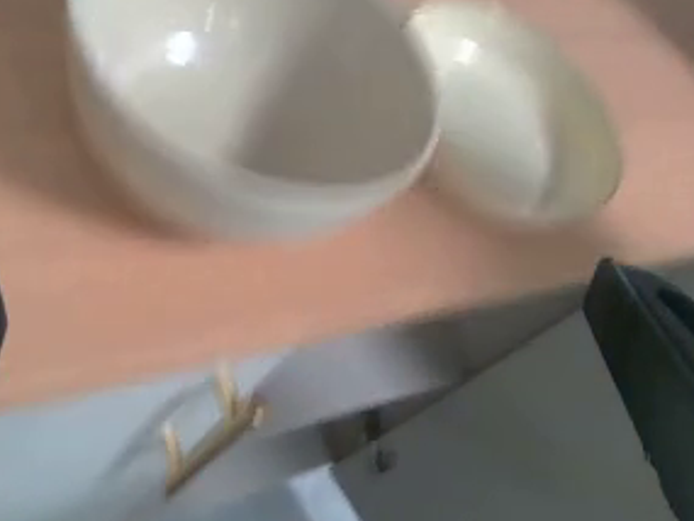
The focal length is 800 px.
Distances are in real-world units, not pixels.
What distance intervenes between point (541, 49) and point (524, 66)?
0.51 inches

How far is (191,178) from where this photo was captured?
0.24m

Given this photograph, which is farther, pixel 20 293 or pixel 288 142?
pixel 288 142

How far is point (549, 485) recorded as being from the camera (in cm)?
79.8

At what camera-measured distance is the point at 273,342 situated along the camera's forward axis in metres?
0.29

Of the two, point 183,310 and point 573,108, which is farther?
point 573,108

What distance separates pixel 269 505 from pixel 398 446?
260mm

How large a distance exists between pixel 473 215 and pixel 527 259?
0.03 m

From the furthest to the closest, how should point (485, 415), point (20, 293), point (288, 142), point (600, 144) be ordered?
point (485, 415) > point (600, 144) > point (288, 142) > point (20, 293)

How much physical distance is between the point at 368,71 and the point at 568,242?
15.0 centimetres

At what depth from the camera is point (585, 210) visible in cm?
42.5

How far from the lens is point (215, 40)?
13.21 inches

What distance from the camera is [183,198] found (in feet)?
0.83

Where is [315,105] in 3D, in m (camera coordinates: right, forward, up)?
(-0.015, 0.341, 0.065)

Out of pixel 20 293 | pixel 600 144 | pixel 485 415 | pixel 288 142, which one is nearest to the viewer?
pixel 20 293

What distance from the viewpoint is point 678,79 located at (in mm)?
616

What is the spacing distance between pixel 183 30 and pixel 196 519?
83.7cm

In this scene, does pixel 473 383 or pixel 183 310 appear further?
pixel 473 383

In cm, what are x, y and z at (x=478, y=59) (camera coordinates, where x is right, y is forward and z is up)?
(7.1, 46.8, 11.2)

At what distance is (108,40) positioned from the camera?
0.29 meters

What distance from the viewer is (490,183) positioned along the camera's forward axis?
0.41 meters

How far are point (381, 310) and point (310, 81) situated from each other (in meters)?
0.10

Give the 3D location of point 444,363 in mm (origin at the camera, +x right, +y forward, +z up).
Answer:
(100, 853, -110)
